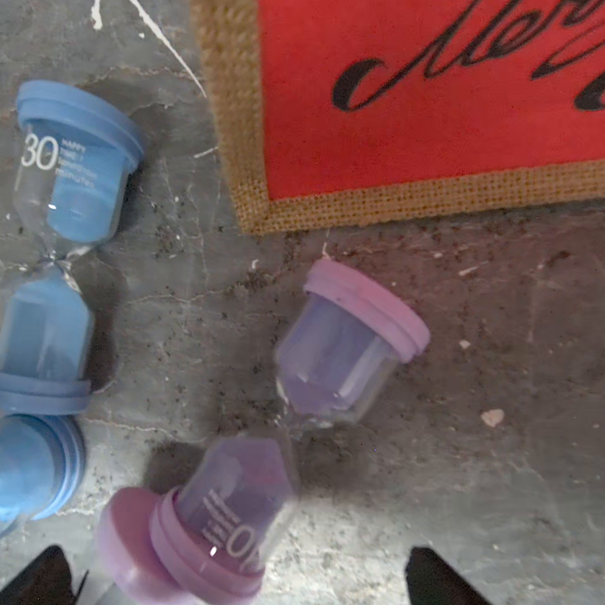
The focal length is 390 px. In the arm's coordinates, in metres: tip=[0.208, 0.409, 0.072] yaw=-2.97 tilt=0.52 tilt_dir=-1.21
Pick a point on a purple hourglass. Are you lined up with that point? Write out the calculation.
Purple hourglass: pixel (285, 438)
Spot straight below the gripper: (259, 514)
Gap right in the picture ~ 0.008 m
Gap up in the picture ~ 0.017 m
Picture right, in the arm's axes = (cos(yaw), sin(yaw)) = (cos(-2.97), sin(-2.97)) = (-0.985, -0.171)
Picture up, in the arm's axes = (-sin(yaw), cos(yaw)) = (0.171, -0.985)
Move = gap right * picture right + gap up * picture up = 0.008 * (-0.985, -0.171) + 0.017 * (0.171, -0.985) = (-0.005, -0.018) m
Goal = tip + move = (0.208, 0.409) + (-0.005, -0.018) = (0.203, 0.391) m
Distance to move = sqrt((-0.005)**2 + (-0.018)**2) = 0.019 m
Lined up (within 0.02 m)? 0.019 < 0.02, so yes
